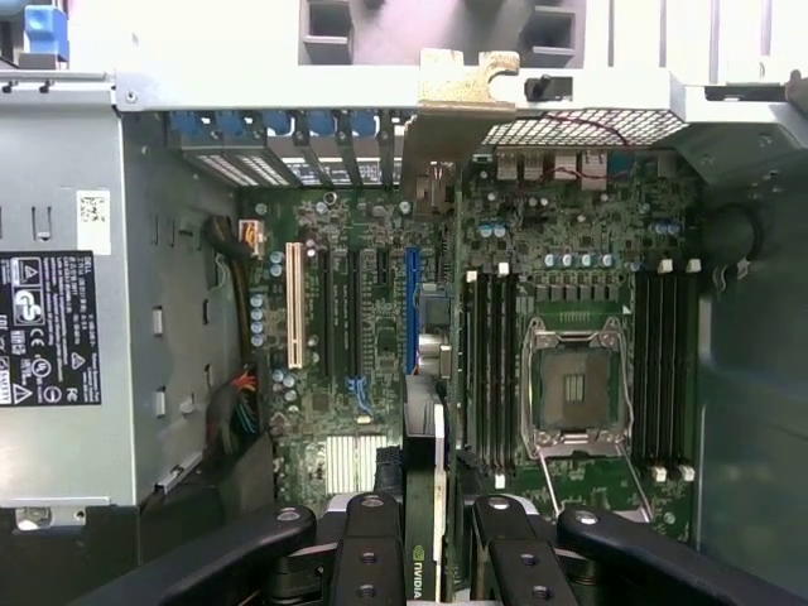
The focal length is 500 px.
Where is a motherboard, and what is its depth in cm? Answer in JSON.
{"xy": [573, 341], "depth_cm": 35.5}
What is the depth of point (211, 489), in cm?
24.2
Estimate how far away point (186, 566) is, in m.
0.079
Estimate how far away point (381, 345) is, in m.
0.353
